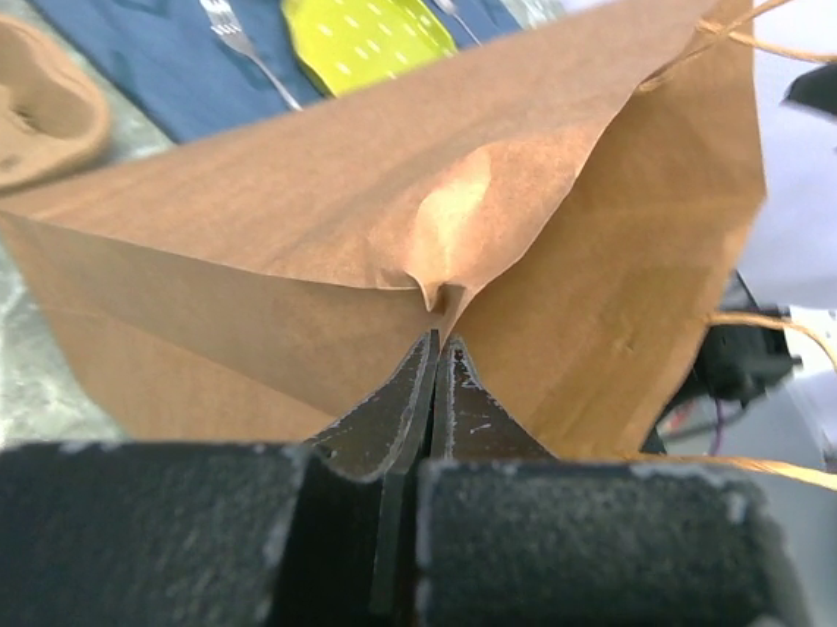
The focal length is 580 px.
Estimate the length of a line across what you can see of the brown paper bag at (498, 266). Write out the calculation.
True size ≈ 38.8 cm
Endpoints: (96, 398), (763, 180)
Apparent size = √((763 − 96)² + (398 − 180)²) = 702 px
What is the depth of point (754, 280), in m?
0.821
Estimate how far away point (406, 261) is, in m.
0.146
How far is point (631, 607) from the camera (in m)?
0.028
